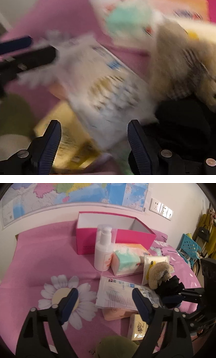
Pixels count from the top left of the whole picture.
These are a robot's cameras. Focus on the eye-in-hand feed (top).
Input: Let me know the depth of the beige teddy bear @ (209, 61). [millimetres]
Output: 106 mm
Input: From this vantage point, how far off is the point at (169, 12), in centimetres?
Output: 15.6 cm
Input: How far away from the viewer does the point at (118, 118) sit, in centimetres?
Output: 16.1 cm
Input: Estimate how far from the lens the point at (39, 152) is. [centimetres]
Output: 7.9 cm
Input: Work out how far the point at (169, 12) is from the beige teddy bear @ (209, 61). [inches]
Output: 3.2 in
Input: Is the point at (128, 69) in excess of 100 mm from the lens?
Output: Yes
